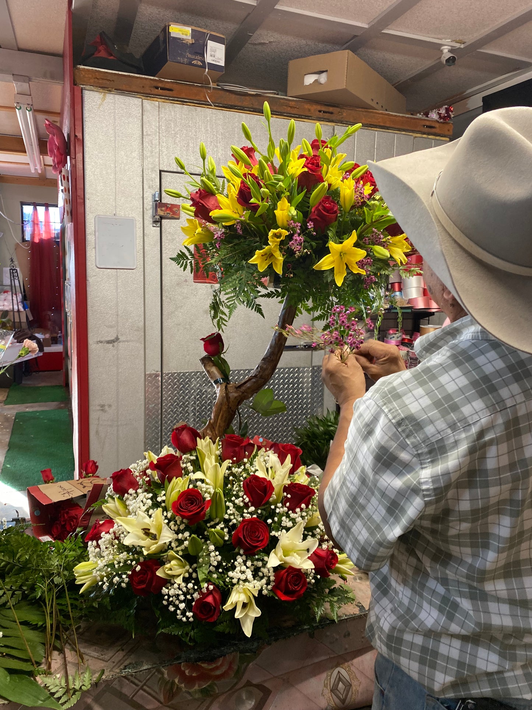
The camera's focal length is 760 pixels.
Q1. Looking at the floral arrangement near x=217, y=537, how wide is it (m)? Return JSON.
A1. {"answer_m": 0.51}

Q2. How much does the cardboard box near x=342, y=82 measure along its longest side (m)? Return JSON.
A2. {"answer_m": 0.55}

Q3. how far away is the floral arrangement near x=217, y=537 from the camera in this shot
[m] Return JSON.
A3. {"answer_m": 1.49}

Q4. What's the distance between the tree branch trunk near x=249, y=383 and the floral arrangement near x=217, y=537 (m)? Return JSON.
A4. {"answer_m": 0.50}

